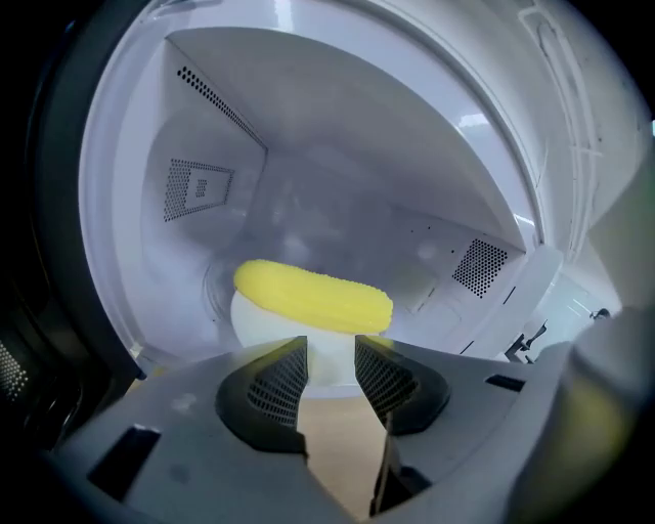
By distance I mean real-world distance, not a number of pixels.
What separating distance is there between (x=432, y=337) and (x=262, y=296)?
0.632 feet

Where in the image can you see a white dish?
(255, 318)

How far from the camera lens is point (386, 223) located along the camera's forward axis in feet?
1.00

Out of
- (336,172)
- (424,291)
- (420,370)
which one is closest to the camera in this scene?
(420,370)

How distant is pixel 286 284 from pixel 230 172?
17.3cm

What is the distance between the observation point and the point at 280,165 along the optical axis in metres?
0.23

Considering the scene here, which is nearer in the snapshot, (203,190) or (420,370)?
(420,370)

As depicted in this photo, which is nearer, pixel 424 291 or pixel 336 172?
pixel 424 291

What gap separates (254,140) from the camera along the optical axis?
168mm

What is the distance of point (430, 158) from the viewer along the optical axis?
0.12 meters

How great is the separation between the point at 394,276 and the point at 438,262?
8.2 cm

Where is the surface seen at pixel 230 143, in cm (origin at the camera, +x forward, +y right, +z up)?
(13.3, -11.3, 13.4)

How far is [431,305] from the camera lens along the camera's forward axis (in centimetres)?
17.3

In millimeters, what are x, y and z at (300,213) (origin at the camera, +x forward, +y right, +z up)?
(277, -55, 88)

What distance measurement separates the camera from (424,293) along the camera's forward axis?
0.623 feet

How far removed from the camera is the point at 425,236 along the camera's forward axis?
218 mm

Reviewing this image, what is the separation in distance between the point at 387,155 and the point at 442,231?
0.13m

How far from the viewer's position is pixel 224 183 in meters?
0.17

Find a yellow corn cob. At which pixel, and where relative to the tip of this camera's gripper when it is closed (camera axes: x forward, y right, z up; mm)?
(312, 297), offset (15, -22, 23)
